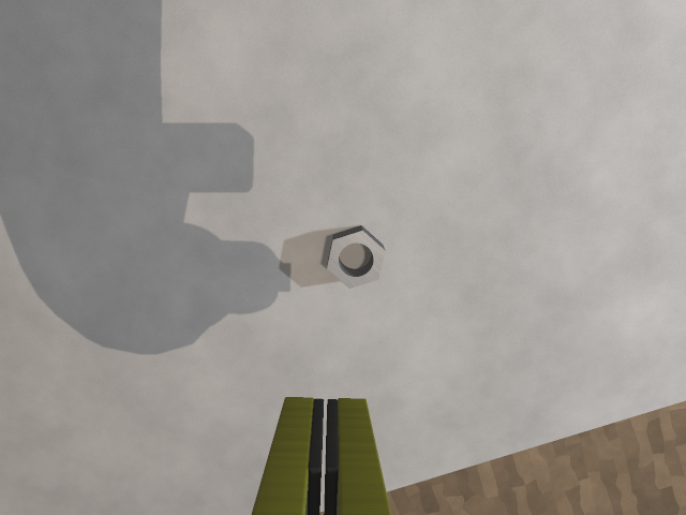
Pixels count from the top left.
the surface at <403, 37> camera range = 23.6 cm
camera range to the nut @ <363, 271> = 26.0 cm
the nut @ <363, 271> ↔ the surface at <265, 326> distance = 7.8 cm
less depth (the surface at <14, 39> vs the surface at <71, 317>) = the surface at <14, 39>
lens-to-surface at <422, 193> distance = 25.9 cm
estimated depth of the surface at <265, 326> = 28.1 cm
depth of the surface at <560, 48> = 23.8 cm
